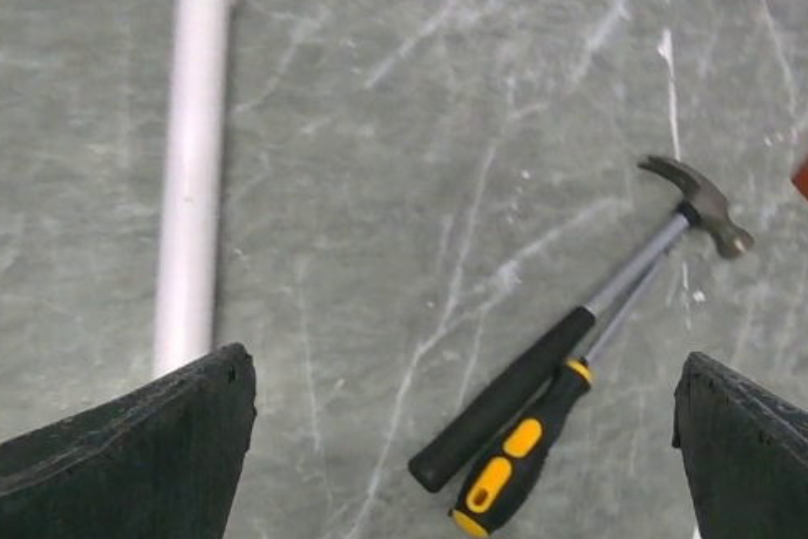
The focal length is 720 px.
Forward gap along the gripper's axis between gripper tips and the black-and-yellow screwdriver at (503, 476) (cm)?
6.4cm
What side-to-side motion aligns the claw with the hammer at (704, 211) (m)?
right 0.129m
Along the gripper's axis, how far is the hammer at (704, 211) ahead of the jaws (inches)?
8.7in
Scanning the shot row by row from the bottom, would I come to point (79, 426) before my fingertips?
yes
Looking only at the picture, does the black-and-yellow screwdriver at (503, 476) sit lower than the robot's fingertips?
yes
